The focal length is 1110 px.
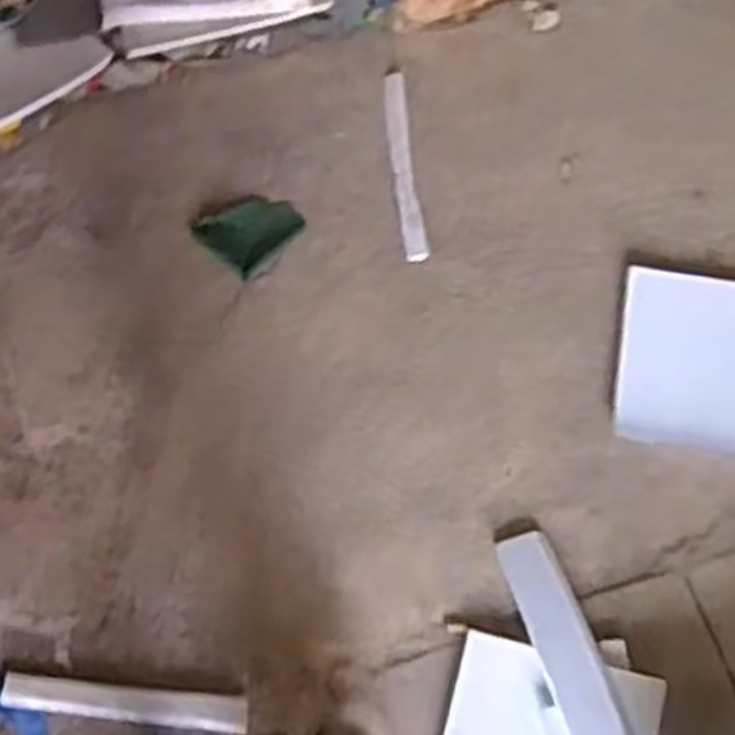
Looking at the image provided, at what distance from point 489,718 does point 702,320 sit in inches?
22.70

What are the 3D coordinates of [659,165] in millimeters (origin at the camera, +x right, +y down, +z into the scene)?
(389, -272, 1588)

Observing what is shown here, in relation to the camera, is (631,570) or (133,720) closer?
(133,720)

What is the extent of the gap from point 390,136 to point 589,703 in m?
0.776

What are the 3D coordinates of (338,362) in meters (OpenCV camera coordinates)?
(-0.040, -0.005, 1.431)

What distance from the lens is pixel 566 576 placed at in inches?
54.00

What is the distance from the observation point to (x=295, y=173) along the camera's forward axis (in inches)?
59.00

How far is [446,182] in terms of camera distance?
1.546 metres

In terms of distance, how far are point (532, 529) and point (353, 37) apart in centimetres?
72.0

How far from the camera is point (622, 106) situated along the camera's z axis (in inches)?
63.96

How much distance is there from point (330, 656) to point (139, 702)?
23.2 centimetres

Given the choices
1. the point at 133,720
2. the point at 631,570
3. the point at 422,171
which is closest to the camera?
the point at 133,720

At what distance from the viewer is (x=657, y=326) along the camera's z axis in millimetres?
1482

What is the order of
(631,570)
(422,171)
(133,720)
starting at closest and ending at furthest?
(133,720)
(631,570)
(422,171)

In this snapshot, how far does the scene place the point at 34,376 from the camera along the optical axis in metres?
1.372

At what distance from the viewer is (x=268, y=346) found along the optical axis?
1.422m

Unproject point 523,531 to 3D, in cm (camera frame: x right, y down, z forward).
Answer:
(18.6, 20.1, 138.6)

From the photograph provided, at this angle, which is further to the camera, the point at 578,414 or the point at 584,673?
the point at 578,414

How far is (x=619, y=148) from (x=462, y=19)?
11.36 inches

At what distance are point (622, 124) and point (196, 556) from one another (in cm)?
84.3

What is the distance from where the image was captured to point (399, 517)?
138.2 centimetres

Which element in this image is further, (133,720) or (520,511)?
(520,511)

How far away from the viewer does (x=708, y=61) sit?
1.649 meters
